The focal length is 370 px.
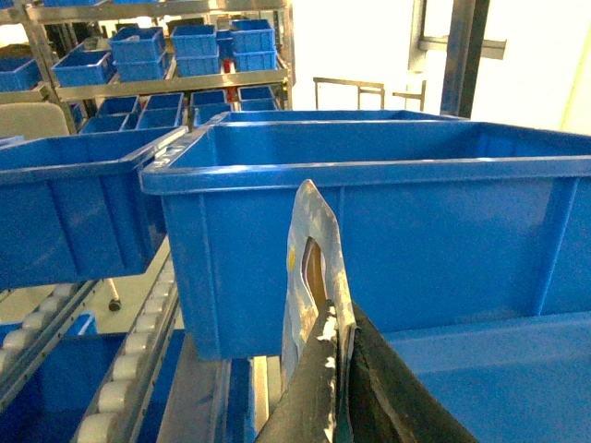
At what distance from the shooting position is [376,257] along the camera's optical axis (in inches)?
11.85

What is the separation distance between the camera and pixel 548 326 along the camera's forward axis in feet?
1.096

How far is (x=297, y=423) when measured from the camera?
0.201 ft

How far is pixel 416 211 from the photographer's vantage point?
0.951 feet

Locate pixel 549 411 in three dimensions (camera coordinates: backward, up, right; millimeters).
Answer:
(-280, -139, 183)

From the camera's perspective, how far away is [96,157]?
851mm

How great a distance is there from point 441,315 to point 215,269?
20.4 cm

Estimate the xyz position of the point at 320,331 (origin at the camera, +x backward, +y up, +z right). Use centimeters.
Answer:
(-8.1, -2.2, 0.3)

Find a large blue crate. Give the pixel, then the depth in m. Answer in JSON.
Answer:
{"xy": [369, 232], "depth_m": 0.290}

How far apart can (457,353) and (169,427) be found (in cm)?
24.3

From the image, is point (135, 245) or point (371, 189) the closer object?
point (371, 189)

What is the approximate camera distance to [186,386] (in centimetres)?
30.1

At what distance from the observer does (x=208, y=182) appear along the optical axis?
252 millimetres

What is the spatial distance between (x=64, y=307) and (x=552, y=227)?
573mm

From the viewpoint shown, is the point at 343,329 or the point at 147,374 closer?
the point at 343,329

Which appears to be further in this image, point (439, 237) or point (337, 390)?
point (439, 237)

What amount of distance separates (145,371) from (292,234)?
0.966 ft

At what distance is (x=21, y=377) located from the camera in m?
0.401
